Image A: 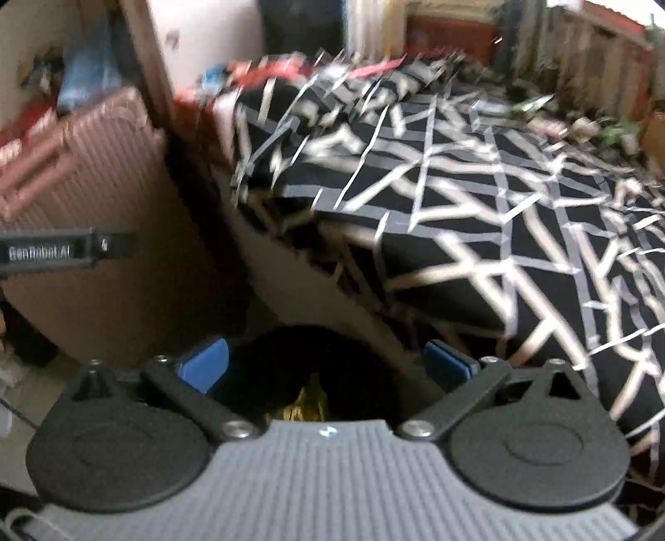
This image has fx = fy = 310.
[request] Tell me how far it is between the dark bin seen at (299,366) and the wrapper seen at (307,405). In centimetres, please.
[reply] 8.0
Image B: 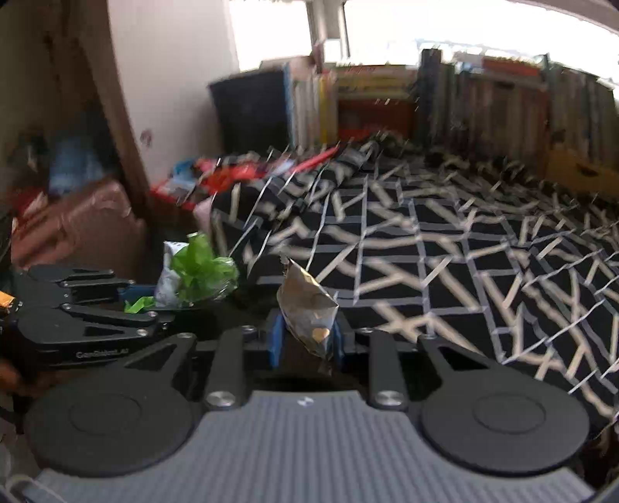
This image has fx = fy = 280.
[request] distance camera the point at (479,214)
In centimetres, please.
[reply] 43.7
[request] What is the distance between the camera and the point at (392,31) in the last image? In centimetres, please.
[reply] 77.2
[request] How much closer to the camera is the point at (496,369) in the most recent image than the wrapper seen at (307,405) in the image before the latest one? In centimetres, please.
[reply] 48.5
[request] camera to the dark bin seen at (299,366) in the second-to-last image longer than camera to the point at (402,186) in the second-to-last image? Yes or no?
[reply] yes
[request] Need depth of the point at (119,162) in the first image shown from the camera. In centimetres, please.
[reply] 45.2
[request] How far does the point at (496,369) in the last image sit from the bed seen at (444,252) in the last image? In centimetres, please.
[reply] 34.6
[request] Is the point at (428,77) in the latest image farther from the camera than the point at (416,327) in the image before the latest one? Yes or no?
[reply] yes
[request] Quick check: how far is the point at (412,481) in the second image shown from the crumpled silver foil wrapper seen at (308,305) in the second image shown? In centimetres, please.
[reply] 10.1
